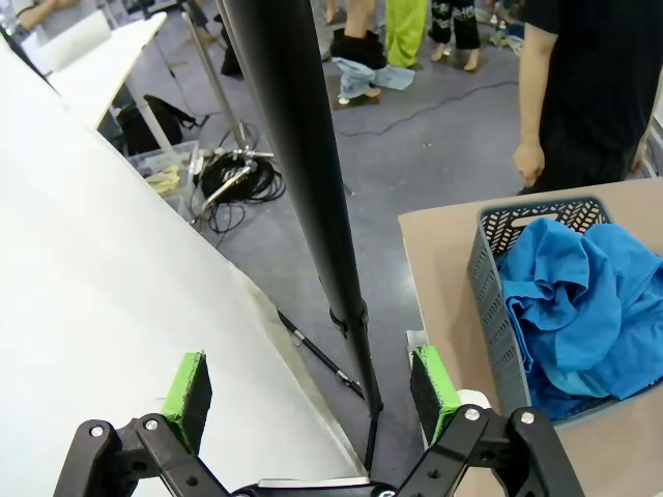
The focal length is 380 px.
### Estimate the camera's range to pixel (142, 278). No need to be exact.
Estimated at 25 inches.

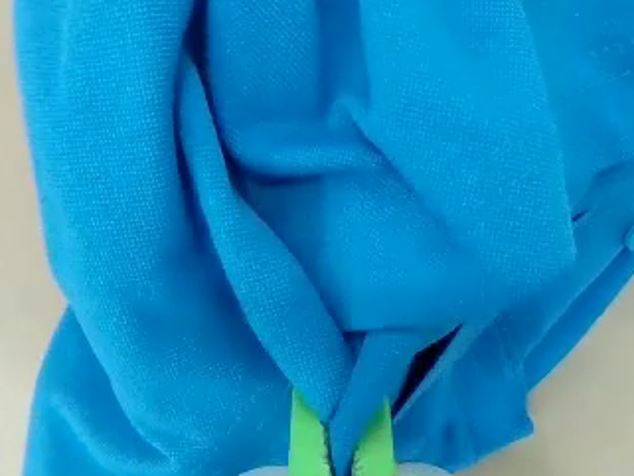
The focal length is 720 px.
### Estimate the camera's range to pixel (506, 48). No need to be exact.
Estimated at 5 inches.

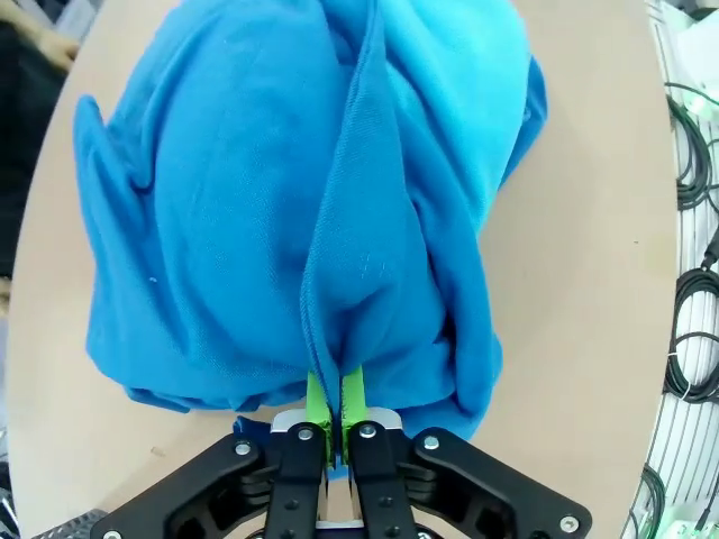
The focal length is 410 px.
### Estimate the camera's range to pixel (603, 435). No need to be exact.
Estimated at 11 inches.

